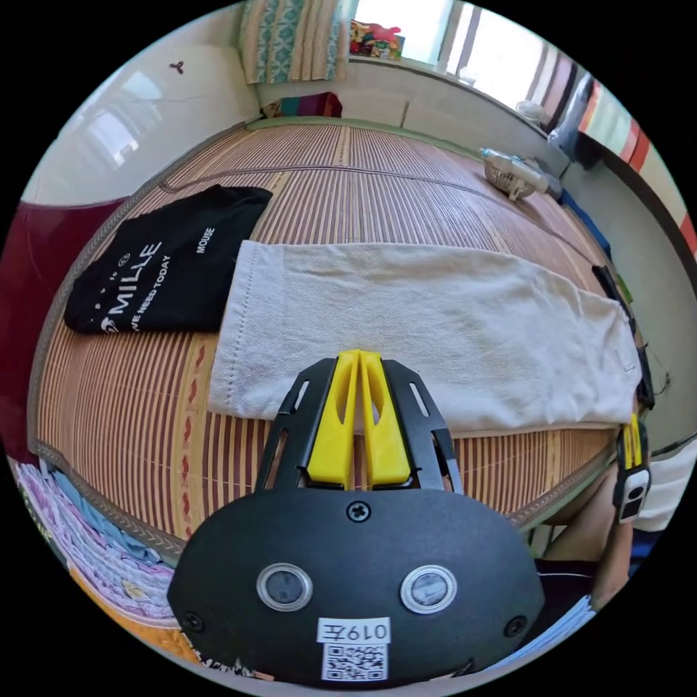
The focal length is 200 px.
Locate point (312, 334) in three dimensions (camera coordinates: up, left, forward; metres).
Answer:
(0.021, 0.039, 0.202)

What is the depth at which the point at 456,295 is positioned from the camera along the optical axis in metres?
0.228

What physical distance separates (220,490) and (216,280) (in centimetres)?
23.5

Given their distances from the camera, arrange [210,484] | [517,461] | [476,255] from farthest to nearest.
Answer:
[476,255], [517,461], [210,484]

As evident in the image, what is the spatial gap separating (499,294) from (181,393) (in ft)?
1.365

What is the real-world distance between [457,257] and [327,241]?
0.185 metres

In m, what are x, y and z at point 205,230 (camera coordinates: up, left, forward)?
(0.194, 0.228, 0.236)

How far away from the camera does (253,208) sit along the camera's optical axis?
10.81 inches

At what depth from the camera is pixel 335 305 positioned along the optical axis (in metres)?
0.217

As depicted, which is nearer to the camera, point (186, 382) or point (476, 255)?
point (186, 382)

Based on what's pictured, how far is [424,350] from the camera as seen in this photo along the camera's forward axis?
8.06 inches

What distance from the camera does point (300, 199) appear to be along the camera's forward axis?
31.6 centimetres

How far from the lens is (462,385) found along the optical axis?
19.3 centimetres

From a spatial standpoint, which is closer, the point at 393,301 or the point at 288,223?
the point at 393,301

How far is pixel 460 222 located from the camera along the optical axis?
1.089 feet

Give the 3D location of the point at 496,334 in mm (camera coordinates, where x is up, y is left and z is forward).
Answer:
(26, -183, 219)

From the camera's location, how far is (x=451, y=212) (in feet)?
1.135

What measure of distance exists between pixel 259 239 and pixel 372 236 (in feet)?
0.569

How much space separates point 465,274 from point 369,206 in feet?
0.713

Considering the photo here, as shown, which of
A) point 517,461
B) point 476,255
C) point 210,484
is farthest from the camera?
point 476,255

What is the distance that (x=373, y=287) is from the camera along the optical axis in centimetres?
22.8

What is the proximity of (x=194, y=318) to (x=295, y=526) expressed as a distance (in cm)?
23.9
